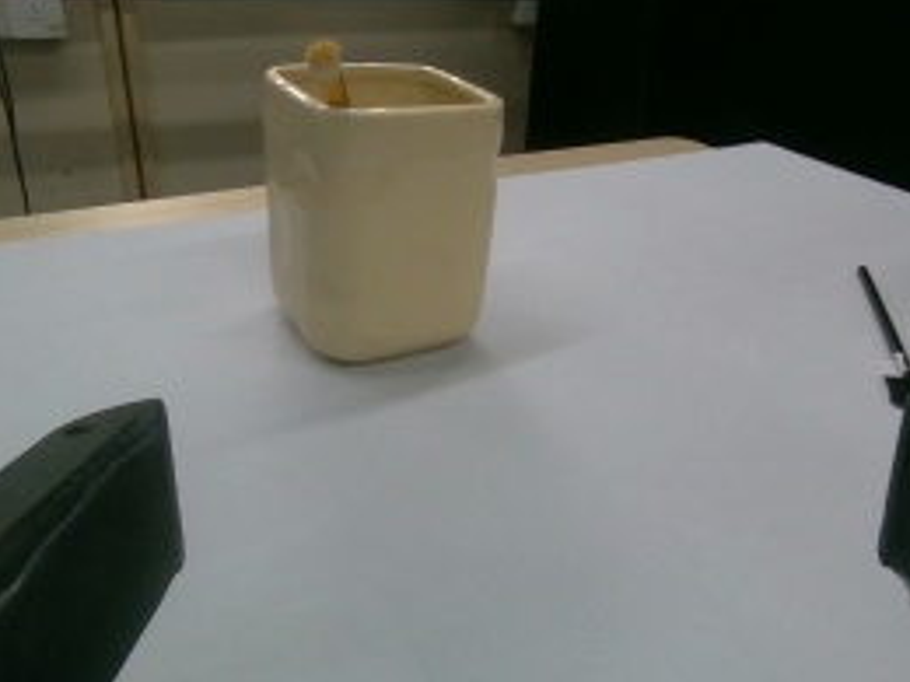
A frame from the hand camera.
Work out how far the makeup brush located at (323, 54) is from the camera's viewpoint. Tell me briefly.
Answer:
About 25cm from the camera.
Can I get the width of the cup located at (379, 169)? Tell me briefly.
Answer:
The cup located at (379, 169): about 9cm.
What distance separates the cup located at (379, 169) from the camera? Tell me briefly.
Answer:
Around 28cm.
